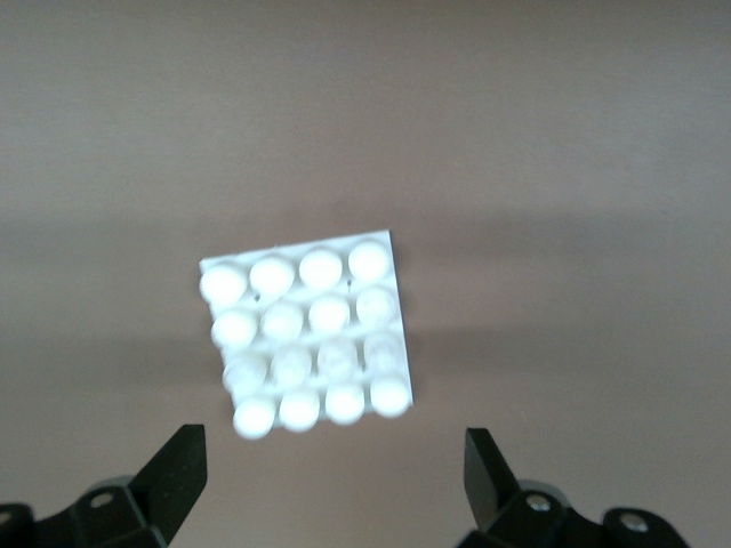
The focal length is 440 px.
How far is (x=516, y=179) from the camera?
11.58 inches

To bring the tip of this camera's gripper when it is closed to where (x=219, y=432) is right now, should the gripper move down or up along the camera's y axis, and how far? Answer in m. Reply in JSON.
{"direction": "down", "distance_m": 0.055}

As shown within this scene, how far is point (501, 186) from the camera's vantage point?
0.967 feet

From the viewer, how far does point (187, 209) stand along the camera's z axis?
0.290m

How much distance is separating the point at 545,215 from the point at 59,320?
0.339 metres

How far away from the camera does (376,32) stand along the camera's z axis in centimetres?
27.2

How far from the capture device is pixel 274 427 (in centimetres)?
32.4

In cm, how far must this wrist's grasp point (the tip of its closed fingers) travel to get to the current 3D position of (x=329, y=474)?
19.3

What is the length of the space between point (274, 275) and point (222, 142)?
0.092 m

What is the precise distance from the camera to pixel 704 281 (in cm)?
31.3

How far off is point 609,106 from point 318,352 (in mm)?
254

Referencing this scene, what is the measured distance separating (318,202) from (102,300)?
0.532 feet

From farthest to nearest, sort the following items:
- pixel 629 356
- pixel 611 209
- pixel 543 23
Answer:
pixel 629 356
pixel 611 209
pixel 543 23

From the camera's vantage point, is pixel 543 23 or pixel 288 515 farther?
pixel 288 515

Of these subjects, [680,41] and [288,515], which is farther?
[288,515]

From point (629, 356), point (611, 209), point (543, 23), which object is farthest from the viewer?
point (629, 356)

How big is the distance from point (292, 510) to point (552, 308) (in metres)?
0.247

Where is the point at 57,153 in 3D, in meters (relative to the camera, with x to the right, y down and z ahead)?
(-0.198, -0.078, 0.279)

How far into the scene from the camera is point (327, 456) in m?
0.330

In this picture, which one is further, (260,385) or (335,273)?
(260,385)

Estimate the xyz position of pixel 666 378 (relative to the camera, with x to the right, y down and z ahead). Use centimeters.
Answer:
(22.3, 7.7, 32.7)

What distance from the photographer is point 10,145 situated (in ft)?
0.907

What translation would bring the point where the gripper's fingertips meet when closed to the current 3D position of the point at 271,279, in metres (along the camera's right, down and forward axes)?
(-0.051, -0.058, 0.117)

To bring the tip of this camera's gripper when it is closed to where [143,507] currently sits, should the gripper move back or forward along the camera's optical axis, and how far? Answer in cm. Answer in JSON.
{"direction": "back", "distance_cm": 5.2}

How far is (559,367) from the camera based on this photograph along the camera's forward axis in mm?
322

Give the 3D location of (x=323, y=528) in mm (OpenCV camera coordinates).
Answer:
(-35, 196, 341)

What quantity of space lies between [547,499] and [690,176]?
29.0cm
